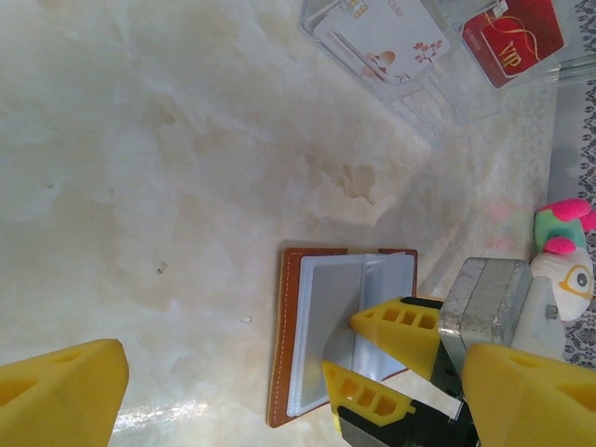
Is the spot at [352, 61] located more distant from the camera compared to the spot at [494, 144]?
no
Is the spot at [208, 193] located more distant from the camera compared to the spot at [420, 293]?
no
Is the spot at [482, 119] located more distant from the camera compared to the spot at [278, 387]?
yes
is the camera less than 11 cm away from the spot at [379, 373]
no
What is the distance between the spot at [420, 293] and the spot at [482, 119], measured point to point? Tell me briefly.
The distance separating the spot at [420, 293] and the spot at [482, 119] is roughly 23.8 cm.
